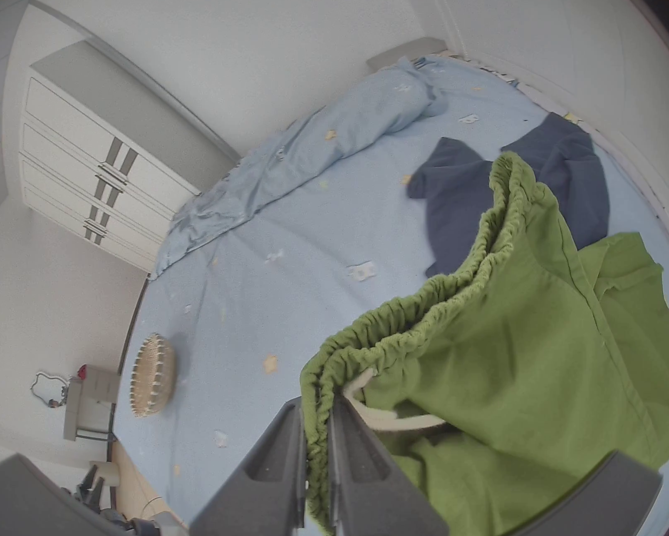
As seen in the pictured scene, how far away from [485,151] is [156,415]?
1074 millimetres

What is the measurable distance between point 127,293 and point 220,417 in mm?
2682

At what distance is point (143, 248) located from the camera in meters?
1.579

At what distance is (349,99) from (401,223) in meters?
0.461

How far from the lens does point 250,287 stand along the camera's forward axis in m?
0.476

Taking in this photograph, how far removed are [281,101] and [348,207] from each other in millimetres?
1310

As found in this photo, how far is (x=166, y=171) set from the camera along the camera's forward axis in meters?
1.022

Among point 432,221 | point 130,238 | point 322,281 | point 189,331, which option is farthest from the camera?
point 130,238

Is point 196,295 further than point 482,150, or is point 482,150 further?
point 196,295

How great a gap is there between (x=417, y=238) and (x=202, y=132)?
1.741 metres

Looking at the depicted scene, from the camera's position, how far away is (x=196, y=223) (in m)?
0.795

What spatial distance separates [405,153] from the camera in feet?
1.417

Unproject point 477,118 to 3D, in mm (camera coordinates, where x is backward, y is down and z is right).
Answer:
(-377, -326, 315)

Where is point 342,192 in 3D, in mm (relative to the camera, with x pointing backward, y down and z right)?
(-472, -168, 20)

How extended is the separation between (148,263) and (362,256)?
2.464 meters

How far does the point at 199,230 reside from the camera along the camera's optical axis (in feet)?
2.570

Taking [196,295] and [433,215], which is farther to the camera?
[196,295]

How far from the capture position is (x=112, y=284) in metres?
1.676

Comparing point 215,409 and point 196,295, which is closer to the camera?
point 215,409

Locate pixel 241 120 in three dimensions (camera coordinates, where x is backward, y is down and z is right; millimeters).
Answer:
(-1292, -1066, -632)

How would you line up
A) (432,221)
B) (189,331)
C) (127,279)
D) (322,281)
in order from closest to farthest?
1. (432,221)
2. (322,281)
3. (189,331)
4. (127,279)

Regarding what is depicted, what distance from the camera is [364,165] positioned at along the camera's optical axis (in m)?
0.483

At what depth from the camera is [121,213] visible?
46.94 inches
